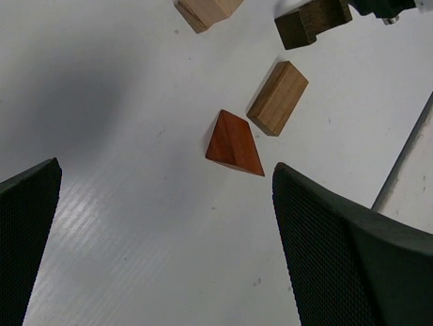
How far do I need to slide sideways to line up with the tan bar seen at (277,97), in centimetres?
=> right by 8.6 centimetres
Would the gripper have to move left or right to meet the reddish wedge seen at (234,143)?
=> right
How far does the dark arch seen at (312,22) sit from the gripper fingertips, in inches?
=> 9.4 inches
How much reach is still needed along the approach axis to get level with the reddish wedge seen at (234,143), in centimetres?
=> 8.2 centimetres
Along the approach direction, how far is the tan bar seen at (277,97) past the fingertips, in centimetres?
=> 13.2 centimetres
